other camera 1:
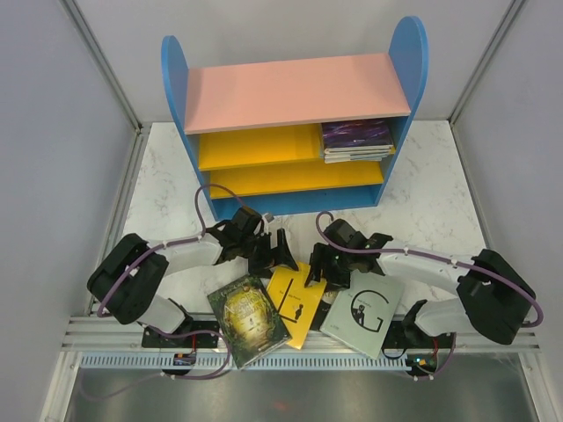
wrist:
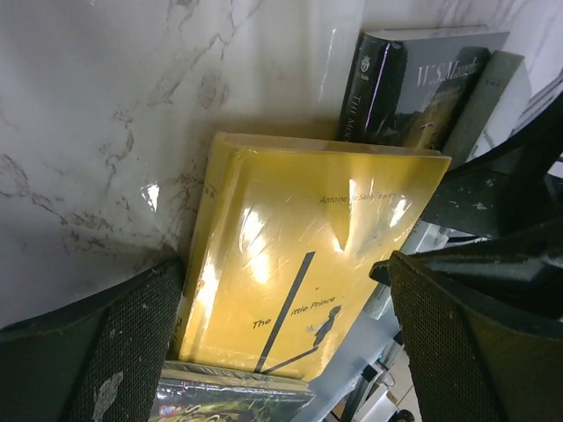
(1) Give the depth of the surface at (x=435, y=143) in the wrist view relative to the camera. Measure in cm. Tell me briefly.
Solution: 23.6 centimetres, roughly.
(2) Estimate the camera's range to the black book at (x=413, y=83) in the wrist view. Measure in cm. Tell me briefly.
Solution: About 17.2 centimetres.
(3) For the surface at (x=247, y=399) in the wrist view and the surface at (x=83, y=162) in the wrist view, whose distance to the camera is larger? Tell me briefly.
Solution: The surface at (x=247, y=399) in the wrist view.
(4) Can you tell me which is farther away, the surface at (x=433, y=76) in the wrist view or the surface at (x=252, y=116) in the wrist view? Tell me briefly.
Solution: The surface at (x=433, y=76) in the wrist view.
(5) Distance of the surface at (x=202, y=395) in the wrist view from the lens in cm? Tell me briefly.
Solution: About 16.1 centimetres.
